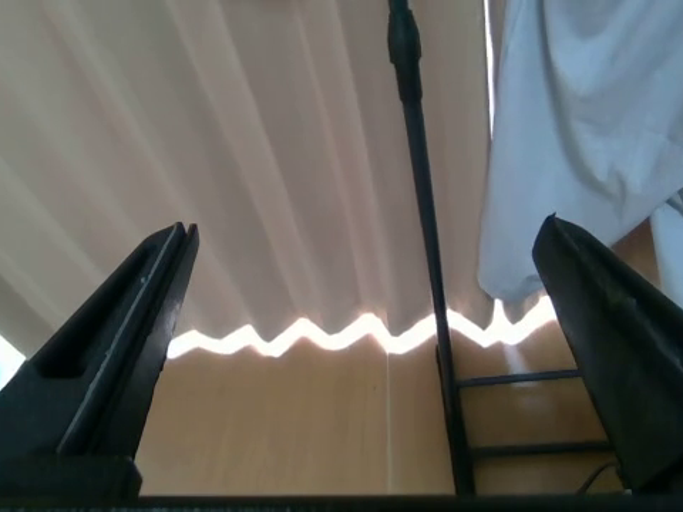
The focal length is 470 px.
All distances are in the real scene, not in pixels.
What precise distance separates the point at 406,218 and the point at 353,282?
0.768 feet

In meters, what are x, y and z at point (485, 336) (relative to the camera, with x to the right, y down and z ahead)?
(0.349, 0.193, 1.125)

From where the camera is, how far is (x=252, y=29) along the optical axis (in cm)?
70.8

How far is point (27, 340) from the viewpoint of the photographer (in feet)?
4.24

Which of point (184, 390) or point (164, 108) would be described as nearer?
point (164, 108)

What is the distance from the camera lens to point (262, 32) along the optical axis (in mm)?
711

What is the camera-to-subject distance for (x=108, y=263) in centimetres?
112.1

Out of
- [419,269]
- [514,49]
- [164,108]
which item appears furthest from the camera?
[419,269]

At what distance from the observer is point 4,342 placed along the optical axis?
1292 mm

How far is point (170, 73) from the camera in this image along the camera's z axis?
769 mm

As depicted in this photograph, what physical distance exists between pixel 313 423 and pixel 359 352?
21.3cm

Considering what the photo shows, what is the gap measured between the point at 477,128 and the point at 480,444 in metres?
0.63

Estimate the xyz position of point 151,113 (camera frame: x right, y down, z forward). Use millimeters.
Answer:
(-340, -257, 823)

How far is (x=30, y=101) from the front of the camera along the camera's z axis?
0.82m

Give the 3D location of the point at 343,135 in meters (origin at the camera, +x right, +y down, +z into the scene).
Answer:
(0.004, -0.212, 0.815)

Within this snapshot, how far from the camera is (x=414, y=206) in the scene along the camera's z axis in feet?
3.04

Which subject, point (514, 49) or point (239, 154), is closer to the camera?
point (514, 49)

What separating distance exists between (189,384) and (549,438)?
0.89 metres

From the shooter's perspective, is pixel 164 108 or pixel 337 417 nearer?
pixel 164 108

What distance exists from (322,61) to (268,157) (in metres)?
0.21

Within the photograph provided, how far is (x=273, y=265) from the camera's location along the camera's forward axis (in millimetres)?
1085

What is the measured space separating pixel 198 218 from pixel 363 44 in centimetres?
50.4

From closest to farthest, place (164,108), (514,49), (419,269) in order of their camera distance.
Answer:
1. (514,49)
2. (164,108)
3. (419,269)
